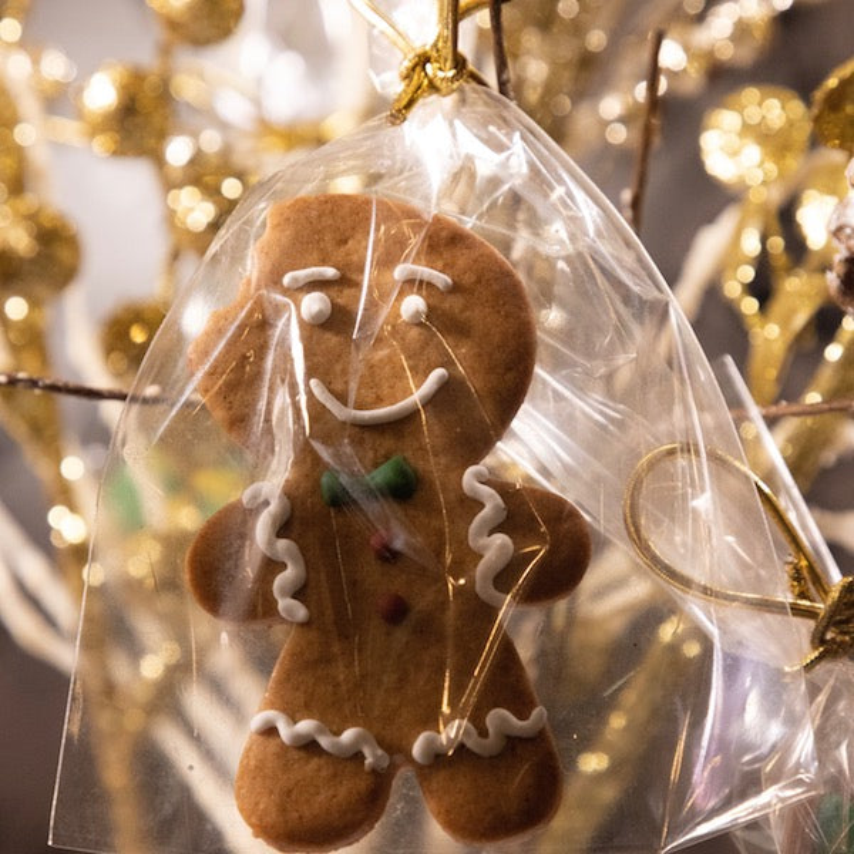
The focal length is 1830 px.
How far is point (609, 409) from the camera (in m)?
0.357
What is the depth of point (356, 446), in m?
0.337
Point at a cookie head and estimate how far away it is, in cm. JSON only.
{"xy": [397, 326], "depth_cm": 34.1}
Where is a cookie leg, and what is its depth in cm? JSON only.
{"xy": [308, 794], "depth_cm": 32.9}
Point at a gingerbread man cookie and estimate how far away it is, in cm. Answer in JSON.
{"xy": [380, 525], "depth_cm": 33.4}
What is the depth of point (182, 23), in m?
0.500
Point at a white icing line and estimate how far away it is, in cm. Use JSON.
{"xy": [483, 537], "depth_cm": 33.3}
